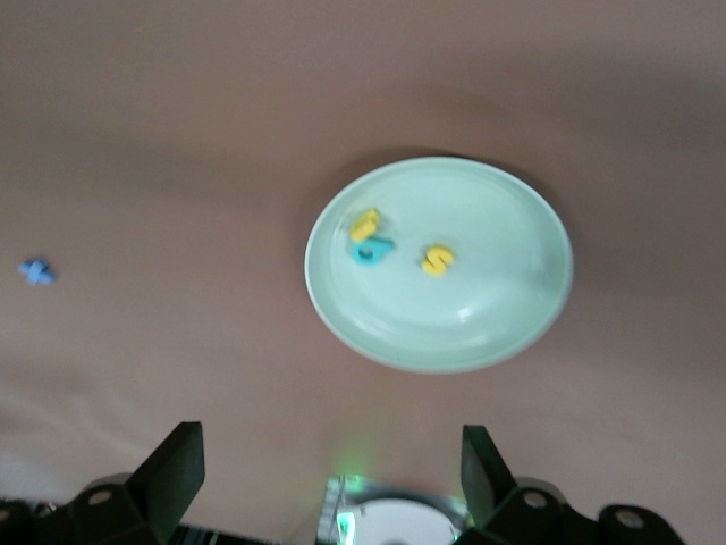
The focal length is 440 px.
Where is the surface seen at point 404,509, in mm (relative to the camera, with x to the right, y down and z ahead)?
(50, 305, 567)

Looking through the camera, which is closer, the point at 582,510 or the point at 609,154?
the point at 609,154

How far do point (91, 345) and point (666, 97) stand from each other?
0.56 metres

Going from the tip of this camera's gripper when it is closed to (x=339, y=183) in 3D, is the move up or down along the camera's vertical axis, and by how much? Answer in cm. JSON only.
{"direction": "up", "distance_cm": 12.7}

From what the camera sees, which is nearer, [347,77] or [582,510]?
[347,77]

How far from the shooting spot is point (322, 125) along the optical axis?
30.1 cm

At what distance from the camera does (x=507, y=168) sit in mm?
301

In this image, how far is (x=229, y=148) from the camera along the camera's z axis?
0.32m

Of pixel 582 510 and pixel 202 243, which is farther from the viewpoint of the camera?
pixel 582 510

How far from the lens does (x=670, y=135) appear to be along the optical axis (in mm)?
274

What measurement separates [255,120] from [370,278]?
15.0 cm

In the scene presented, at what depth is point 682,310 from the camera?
348 mm

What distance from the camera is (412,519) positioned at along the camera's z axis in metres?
0.56

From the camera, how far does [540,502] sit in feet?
0.33

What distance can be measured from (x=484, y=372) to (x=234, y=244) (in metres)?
0.26

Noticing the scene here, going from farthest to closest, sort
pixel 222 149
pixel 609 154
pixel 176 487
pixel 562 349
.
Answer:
pixel 562 349 → pixel 222 149 → pixel 609 154 → pixel 176 487

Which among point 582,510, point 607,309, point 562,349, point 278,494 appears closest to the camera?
point 607,309

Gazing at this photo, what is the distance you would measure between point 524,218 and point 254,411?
0.38m

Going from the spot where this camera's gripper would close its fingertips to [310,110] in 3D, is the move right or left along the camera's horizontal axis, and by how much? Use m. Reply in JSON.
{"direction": "left", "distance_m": 0.027}

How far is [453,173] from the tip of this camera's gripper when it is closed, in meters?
0.20

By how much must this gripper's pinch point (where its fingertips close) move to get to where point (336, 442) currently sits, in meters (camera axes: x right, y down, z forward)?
(-0.025, 0.142, 0.364)

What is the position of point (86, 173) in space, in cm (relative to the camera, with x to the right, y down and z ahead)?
(-22.5, -8.2, 35.1)

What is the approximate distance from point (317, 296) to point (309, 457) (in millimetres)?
293

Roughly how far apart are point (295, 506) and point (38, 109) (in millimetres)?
581

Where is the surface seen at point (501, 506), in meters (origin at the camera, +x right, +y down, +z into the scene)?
(0.032, 0.055, 0.103)

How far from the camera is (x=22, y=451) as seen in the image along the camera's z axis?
0.66 meters

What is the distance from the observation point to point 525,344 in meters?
0.36
